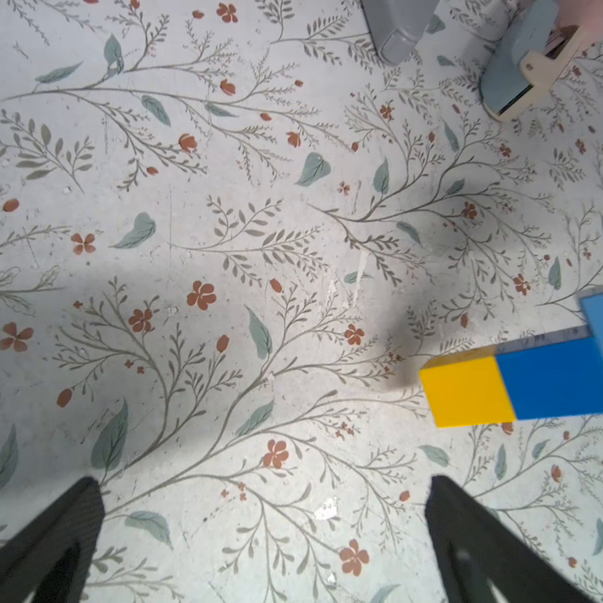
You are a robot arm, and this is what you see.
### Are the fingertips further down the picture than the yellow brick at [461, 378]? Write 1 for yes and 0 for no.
1

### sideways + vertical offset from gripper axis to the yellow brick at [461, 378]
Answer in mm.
107 mm right; 28 mm down

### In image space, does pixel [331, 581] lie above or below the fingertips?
below

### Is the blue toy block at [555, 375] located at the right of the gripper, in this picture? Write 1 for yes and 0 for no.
1

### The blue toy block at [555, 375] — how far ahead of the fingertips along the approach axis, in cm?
~6.2 cm

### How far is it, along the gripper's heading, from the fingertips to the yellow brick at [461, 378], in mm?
~82 mm

